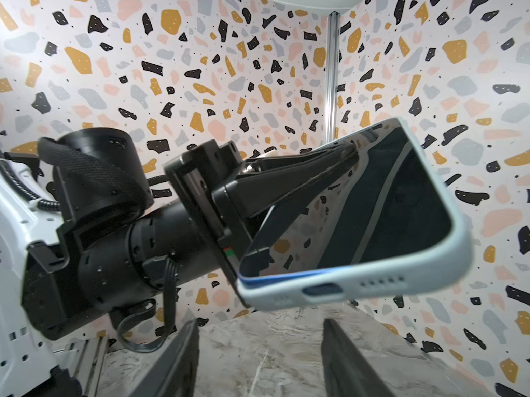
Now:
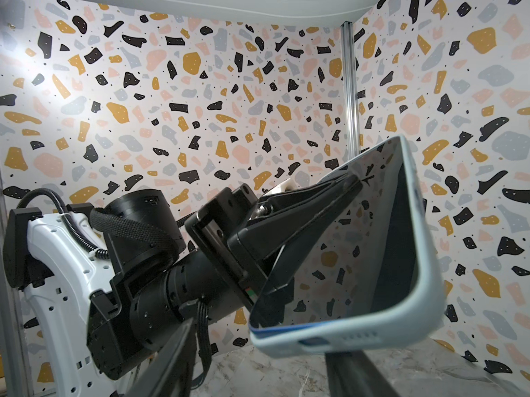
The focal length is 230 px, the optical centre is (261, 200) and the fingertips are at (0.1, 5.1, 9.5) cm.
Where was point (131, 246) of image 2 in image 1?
[88, 189]
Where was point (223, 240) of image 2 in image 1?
[207, 192]
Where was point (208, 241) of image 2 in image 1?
[189, 190]
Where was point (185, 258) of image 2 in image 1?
[155, 212]
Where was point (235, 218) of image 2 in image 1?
[220, 172]
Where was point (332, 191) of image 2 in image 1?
[329, 157]
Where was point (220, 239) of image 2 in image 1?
[202, 190]
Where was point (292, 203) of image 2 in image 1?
[285, 165]
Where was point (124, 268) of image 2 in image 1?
[76, 215]
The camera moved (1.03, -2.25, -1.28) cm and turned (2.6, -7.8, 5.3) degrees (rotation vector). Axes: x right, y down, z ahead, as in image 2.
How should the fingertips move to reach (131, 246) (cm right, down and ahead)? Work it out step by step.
In image 1: (88, 189)
Lens distortion: small, but non-square pixels can throw off triangulation
Depth ≈ 20.0 cm
Right of the camera ≈ -11.2 cm
Down from the camera ≈ 3.7 cm
Offset = (right, down, depth) − fingertips = (-11.2, 3.7, 20.0) − (0.1, 5.1, 9.5) = (-11.3, -1.4, 10.5) cm
Between the fingers? no
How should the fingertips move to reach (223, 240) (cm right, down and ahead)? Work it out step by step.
In image 1: (207, 192)
Lens distortion: small, but non-square pixels can throw off triangulation
Depth ≈ 15.1 cm
Right of the camera = (x − centre x) × depth / focal length = (223 − 261) × 15.1 / 230 = -2.5 cm
Down from the camera = (y − centre y) × depth / focal length = (240 − 200) × 15.1 / 230 = 2.6 cm
Offset = (right, down, depth) − fingertips = (-2.5, 2.6, 15.1) − (0.1, 5.1, 9.5) = (-2.6, -2.5, 5.6) cm
Between the fingers? no
